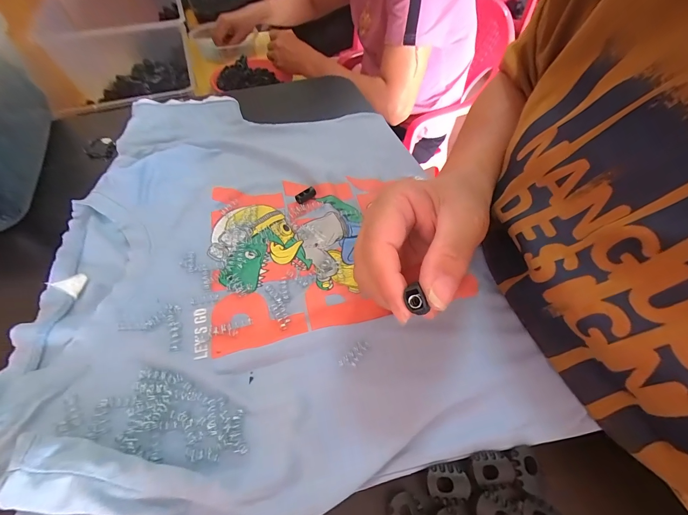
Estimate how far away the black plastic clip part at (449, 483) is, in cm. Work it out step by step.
Edge pixels: (427, 483), (470, 483)
Physical size: about 2.2 cm
Size in pixels = 470 - 427 = 43 px
Focal length: about 310 px
Distance = focal length * physical size / size in pixels = 310 * 2.2 / 43 = 15.9 cm
